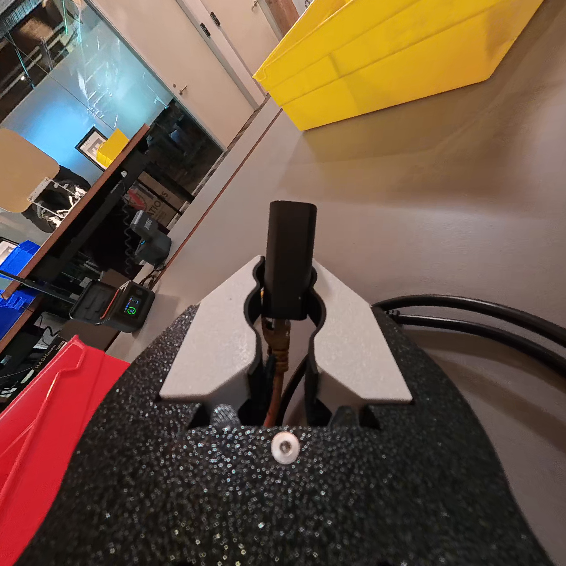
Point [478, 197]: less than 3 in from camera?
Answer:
No.
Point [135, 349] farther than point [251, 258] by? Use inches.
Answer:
3.0 in.
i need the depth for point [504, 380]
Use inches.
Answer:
4.0 in.
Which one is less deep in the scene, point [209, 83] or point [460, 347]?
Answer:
Point [460, 347].
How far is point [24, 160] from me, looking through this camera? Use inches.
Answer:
45.6 in.
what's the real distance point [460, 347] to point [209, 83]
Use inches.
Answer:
185.4 in.
